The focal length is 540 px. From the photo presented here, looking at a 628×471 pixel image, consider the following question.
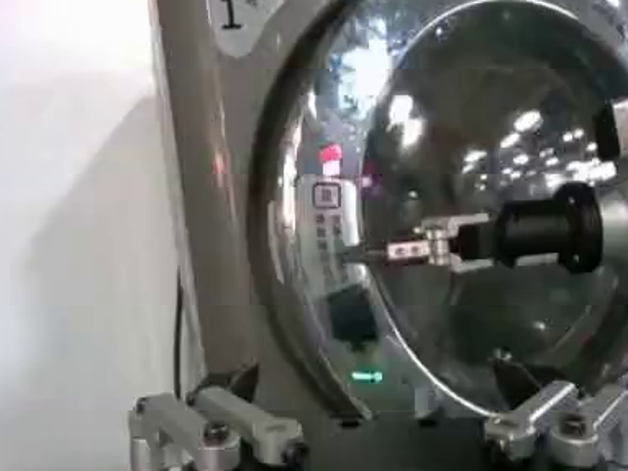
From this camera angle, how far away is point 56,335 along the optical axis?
1167mm

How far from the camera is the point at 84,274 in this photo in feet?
3.930

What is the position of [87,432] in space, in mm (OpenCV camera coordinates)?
(-469, 411, 1155)

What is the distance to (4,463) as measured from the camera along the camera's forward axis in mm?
1111

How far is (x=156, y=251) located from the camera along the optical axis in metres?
1.241

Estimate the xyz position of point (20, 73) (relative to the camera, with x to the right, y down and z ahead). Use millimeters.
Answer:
(-633, -351, 1226)

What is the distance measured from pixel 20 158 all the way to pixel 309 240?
0.956 metres

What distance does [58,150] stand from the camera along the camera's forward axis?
1.224m

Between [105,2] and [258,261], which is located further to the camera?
[105,2]

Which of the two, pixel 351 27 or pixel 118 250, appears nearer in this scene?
pixel 351 27

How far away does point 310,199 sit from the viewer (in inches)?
19.57

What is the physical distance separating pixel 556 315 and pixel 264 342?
0.300 m

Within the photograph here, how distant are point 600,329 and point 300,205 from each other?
1.112 feet

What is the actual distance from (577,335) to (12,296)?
3.562 ft

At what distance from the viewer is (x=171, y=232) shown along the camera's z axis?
125.5 cm

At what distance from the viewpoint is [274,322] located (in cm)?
51.5

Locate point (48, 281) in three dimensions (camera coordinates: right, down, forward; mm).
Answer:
(-556, 97, 1180)

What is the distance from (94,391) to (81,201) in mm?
408

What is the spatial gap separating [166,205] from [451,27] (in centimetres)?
87.2

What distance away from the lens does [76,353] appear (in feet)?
3.842

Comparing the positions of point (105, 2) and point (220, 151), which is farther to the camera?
point (105, 2)
